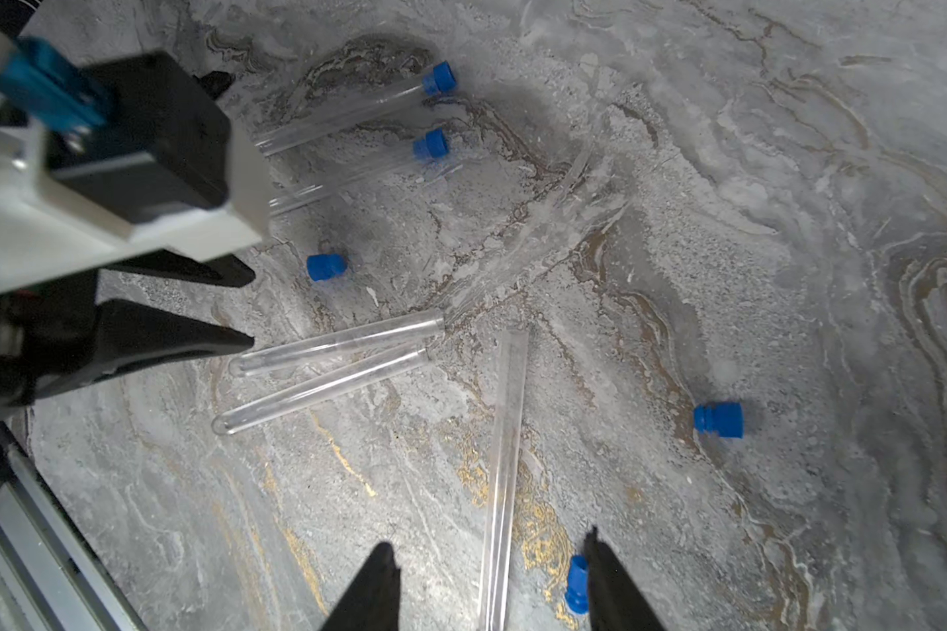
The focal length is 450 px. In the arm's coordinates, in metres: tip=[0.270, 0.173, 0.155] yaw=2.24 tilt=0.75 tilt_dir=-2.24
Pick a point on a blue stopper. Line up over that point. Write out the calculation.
Blue stopper: pixel (717, 419)
Where the gripper would land: (559, 499)
Gap right in the picture ≈ 0.078 m
Gap up in the picture ≈ 0.038 m
Picture right, in the arm's axes = (cos(yaw), sin(yaw)) = (cos(2.24), sin(2.24)) = (-0.620, 0.784)
Picture up, in the arm's axes = (-sin(yaw), cos(yaw)) = (-0.784, -0.620)
Move = gap right × picture right + gap up × picture up = 0.078 × (-0.620, 0.784) + 0.038 × (-0.784, -0.620) = (-0.078, 0.038) m
New position = tip + move = (0.270, 0.173) + (-0.078, 0.038) = (0.192, 0.211) m
Length of the move = √((-0.078)² + 0.038²) = 0.087 m
Lined up before moving (within 0.02 m)? 0.087 ≥ 0.02, so no
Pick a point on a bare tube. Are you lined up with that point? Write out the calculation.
Bare tube: pixel (421, 325)
Where the gripper would land: (559, 499)
Gap right in the picture ≈ -0.081 m
Gap up in the picture ≈ 0.092 m
Picture right, in the arm's axes = (cos(yaw), sin(yaw)) = (cos(2.24), sin(2.24)) = (-0.620, 0.784)
Picture up, in the arm's axes = (-sin(yaw), cos(yaw)) = (-0.784, -0.620)
Move = gap right × picture right + gap up × picture up = -0.081 × (-0.620, 0.784) + 0.092 × (-0.784, -0.620) = (-0.022, -0.121) m
New position = tip + move = (0.270, 0.173) + (-0.022, -0.121) = (0.248, 0.052) m
Length of the move = √((-0.022)² + (-0.121)²) = 0.123 m
Lined up (within 0.02 m)? 0.123 ≥ 0.02, so no
